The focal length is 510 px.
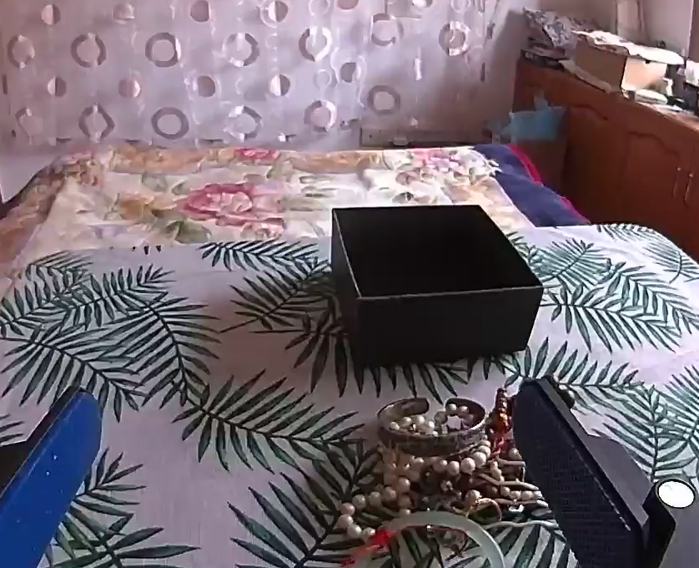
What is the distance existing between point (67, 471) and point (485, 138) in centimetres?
221.9

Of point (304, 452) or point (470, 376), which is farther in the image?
point (470, 376)

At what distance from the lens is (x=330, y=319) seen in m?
0.378

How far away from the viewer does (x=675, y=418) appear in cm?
29.3

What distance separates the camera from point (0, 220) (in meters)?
1.014

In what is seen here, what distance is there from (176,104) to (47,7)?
0.718 meters

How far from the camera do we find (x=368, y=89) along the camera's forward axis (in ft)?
6.916

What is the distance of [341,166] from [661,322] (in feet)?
3.770

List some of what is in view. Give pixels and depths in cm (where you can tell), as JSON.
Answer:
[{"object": "floral quilt", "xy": [243, 194], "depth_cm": 125.6}, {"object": "leaf-print cloth", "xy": [159, 344], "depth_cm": 33.9}, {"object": "silver bangle", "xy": [422, 419]}]

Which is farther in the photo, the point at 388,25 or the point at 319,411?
the point at 388,25

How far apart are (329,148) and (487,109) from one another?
2.518 feet

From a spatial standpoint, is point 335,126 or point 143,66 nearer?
point 143,66

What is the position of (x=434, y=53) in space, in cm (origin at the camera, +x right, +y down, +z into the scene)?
(38.3, -99.1, 205.2)

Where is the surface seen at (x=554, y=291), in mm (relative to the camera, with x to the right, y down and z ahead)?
(178, 8, 421)

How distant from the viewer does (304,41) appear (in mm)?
1944

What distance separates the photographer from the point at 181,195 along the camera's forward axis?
1.234 meters

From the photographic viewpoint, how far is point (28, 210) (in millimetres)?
1044

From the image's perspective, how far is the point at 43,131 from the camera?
1.869 meters
